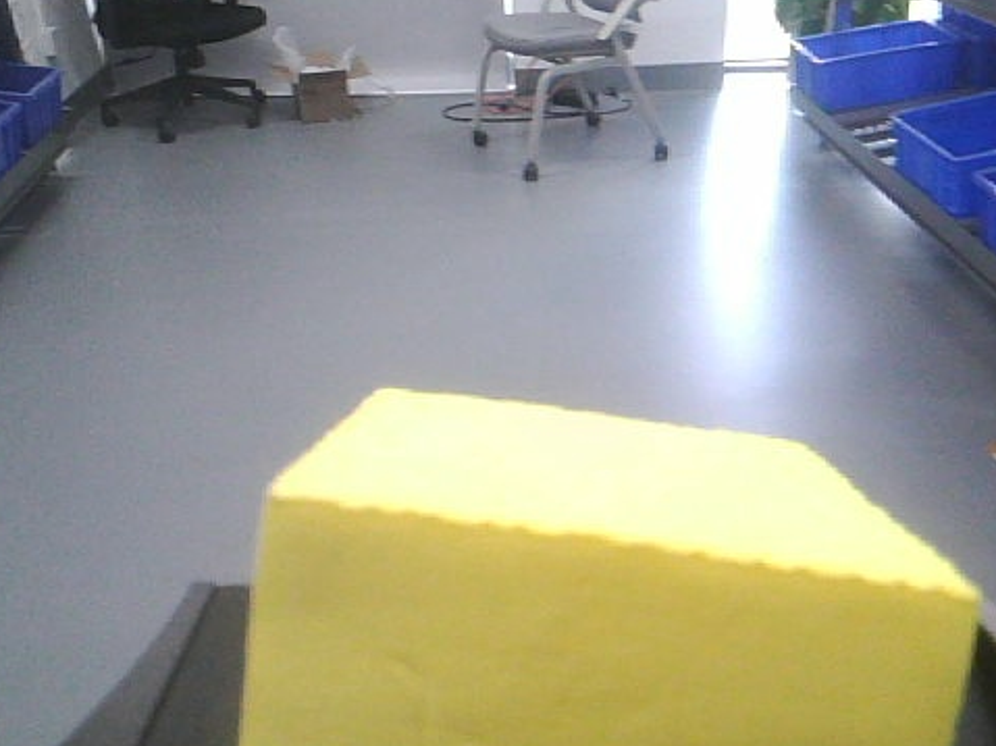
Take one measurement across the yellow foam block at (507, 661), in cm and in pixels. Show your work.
Real span: about 5.5 cm
Opposite edges: (247, 638), (962, 703)
Span in the image = sqrt((962 - 247)^2 + (703 - 638)^2) = 718 px
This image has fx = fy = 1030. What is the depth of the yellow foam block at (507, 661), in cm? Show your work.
Distance = focal length * real span / span in the image = 1030 * 5.5 / 718 = 7.9 cm
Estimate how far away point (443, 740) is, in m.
0.078
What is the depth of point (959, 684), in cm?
8.0
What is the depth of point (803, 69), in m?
3.434
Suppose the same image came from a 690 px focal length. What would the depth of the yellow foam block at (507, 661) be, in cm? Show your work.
Distance = focal length * real span / span in the image = 690 * 5.5 / 718 = 5.3 cm
